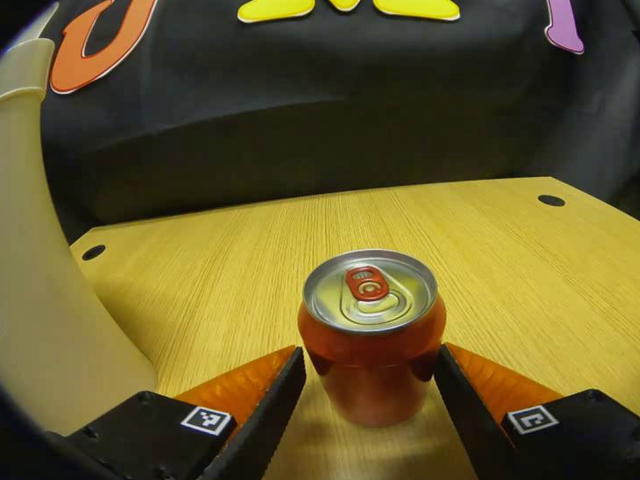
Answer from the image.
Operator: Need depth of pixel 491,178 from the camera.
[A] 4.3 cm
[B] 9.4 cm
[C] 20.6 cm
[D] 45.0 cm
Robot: D
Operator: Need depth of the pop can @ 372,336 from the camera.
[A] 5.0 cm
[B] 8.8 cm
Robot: B
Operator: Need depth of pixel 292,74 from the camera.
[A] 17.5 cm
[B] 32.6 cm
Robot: B
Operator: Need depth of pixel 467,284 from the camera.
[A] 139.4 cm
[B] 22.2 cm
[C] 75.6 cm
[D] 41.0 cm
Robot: B
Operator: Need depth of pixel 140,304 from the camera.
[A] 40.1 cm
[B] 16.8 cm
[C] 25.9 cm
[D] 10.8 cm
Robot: C
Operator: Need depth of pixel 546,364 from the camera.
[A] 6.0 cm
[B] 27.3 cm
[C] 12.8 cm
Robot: C
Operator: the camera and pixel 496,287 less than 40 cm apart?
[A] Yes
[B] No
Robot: A
